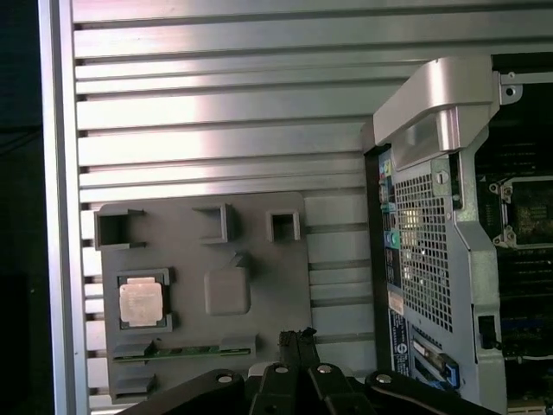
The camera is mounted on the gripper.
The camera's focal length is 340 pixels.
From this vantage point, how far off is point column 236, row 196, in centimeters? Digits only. 36.8
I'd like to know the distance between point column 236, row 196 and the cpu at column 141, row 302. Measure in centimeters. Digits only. 14.5
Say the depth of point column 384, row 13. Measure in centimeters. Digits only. 37.8
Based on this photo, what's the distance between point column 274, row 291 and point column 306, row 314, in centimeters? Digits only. 4.2
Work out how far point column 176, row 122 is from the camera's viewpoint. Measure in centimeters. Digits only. 37.4
